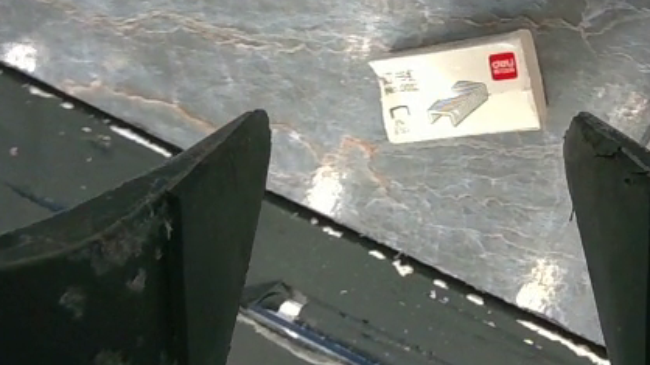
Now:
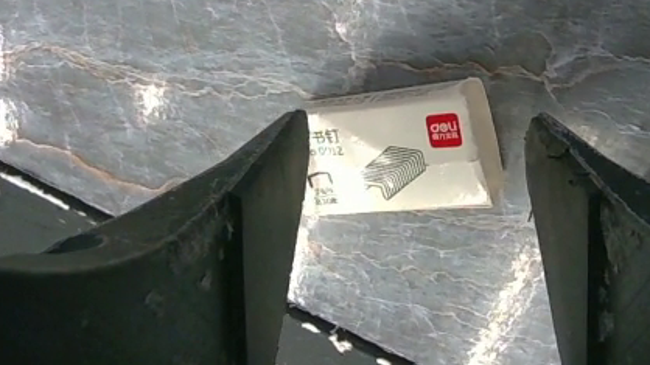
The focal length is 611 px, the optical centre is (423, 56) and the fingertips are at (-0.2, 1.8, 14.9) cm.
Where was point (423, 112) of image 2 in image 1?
[487, 52]
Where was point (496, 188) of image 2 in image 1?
[542, 119]
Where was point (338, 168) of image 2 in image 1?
[415, 101]
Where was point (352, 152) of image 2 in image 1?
[427, 87]
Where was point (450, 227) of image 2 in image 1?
[500, 158]
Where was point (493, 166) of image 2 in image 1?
[540, 100]
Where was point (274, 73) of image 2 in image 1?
[359, 31]
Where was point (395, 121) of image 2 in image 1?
[463, 61]
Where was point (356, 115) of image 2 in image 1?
[431, 57]
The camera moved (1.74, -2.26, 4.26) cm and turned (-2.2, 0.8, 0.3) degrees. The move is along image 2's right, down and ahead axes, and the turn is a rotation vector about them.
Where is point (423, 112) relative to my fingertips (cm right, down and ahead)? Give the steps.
In image 1: (487, 52)
Lens distortion: small
Corrected for the turn = (487, 52) rotated by (2.2, -0.8, -0.3) degrees = (478, 28)
Disparity in y = 28 - 112 = -84 px
Pixels from centre = 28 - 56 = -28 px
Depth = (focal length * move down - pixels from centre * move ahead) / disparity = (611 * (-2.26) - (-28) * 4.26) / (-84) = (-1380.86 - (-119.28)) / (-84) = -1261.58 / (-84) = 15.0 cm
Right of the camera = (x - centre x) * depth / focal length = (423 - 423) * 15.0 / 611 = 0.0 cm
Down from the camera = (y - centre y) * depth / focal length = (112 - 56) * 15.0 / 611 = 1.4 cm
From the fingertips = (right, down, depth) - fingertips = (0.0, 1.4, 15.0) - (-0.2, 1.8, 14.9) = (0.2, -0.4, 0.1) cm
Between the fingers? yes
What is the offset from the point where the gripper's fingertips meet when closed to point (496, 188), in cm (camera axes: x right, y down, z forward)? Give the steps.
In image 1: (542, 119)
Lens distortion: small
Corrected for the turn = (542, 119) rotated by (2.2, -0.8, -0.3) degrees = (533, 95)
Disparity in y = 95 - 188 = -93 px
Pixels from centre = 95 - 56 = 39 px
Depth = (focal length * move down - pixels from centre * move ahead) / disparity = (611 * (-2.26) - 39 * 4.26) / (-93) = (-1380.86 - 166.14) / (-93) = -1547 / (-93) = 16.6 cm
Right of the camera = (x - centre x) * depth / focal length = (496 - 423) * 16.6 / 611 = 2.0 cm
Down from the camera = (y - centre y) * depth / focal length = (188 - 56) * 16.6 / 611 = 3.6 cm
From the fingertips = (right, down, depth) - fingertips = (2.0, 3.6, 16.6) - (-0.2, 1.8, 14.9) = (2.2, 1.8, 1.7) cm
Between the fingers? no
